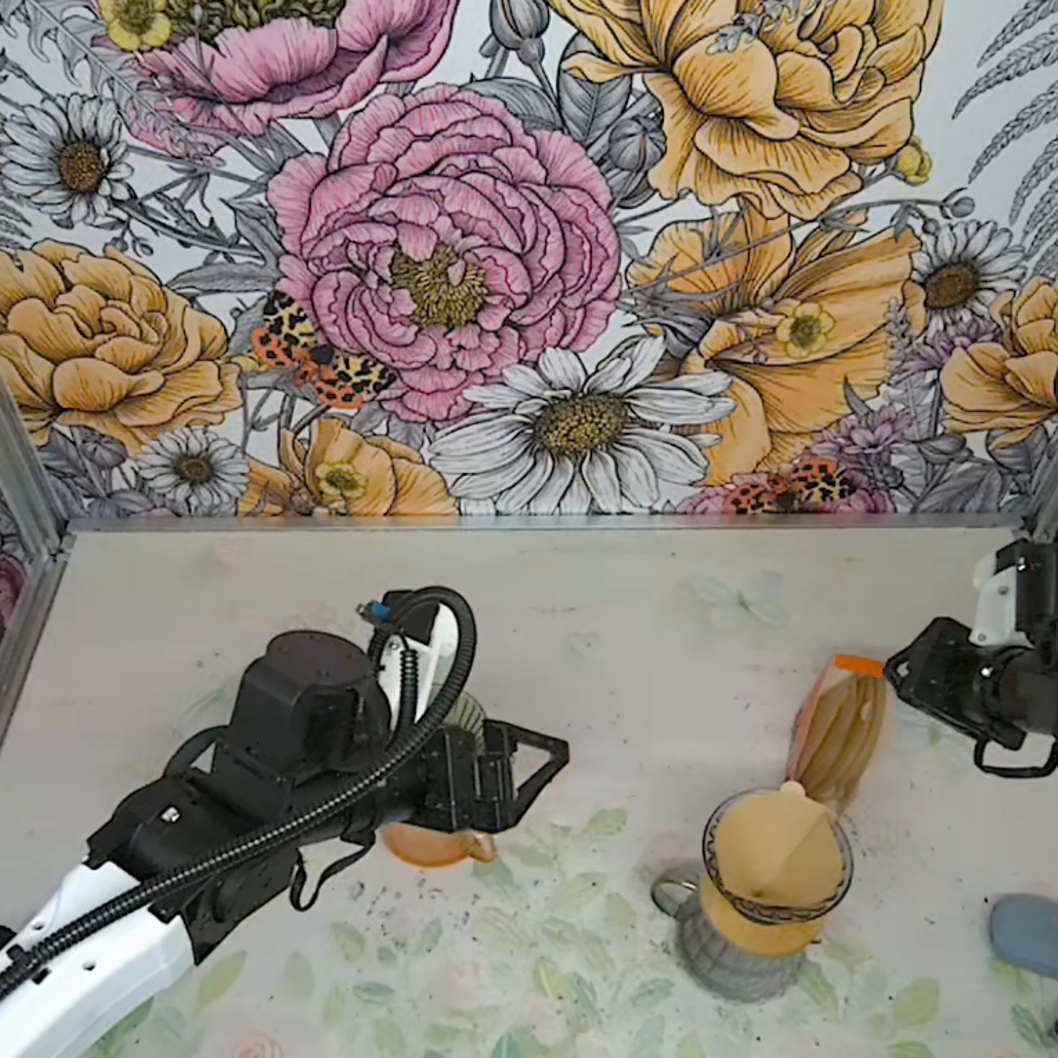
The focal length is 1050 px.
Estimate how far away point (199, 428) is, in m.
1.191
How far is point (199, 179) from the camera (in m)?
0.969
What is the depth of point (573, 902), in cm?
94.1
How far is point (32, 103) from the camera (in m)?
0.918
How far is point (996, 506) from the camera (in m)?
1.299
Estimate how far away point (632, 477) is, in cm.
124.6
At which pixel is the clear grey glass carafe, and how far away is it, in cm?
(718, 967), 85.6 cm
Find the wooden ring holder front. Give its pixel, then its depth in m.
(741, 931), 0.807 m
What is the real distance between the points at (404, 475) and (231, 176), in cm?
38.7
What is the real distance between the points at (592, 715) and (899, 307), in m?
0.524
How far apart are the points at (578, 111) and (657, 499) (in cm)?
47.8
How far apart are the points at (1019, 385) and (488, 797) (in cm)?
84.9
